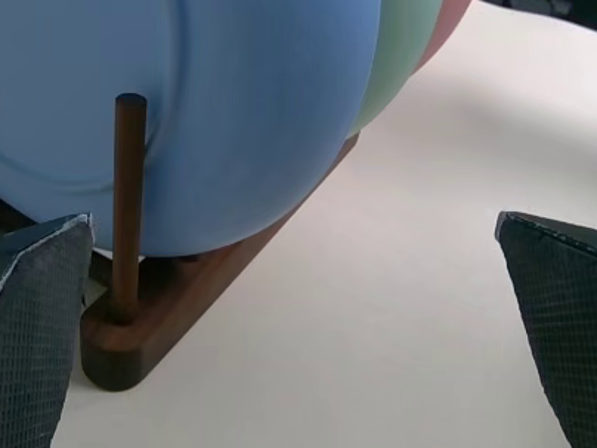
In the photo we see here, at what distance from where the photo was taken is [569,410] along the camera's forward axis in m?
0.086

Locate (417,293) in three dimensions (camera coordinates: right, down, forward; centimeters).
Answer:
(4.8, 2.8, 24.6)

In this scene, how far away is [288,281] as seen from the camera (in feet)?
0.785

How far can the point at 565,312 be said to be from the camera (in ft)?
0.281

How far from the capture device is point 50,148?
0.178 metres

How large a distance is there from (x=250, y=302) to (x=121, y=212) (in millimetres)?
79

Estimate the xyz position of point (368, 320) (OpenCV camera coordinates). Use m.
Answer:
(0.026, 0.036, 0.230)

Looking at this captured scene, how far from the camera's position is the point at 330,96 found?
0.478 ft

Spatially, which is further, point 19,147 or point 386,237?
point 386,237

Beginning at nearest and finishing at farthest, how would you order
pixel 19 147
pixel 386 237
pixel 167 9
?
pixel 167 9 < pixel 19 147 < pixel 386 237

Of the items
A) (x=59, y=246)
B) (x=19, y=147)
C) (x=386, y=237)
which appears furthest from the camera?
(x=386, y=237)

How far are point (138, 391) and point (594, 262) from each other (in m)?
0.148

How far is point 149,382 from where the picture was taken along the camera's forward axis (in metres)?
0.190

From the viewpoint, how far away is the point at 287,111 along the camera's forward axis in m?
0.142

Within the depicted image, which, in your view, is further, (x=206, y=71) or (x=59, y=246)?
(x=206, y=71)

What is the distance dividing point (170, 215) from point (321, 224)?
10.9 cm

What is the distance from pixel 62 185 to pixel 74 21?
0.061 meters

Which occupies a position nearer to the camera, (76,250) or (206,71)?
(76,250)

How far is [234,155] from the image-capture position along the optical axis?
14.9cm

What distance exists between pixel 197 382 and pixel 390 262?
4.11 inches

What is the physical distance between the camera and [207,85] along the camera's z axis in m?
0.136

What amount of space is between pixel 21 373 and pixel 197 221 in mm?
107

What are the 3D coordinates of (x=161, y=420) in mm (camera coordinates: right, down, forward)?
(-42, 60, 180)
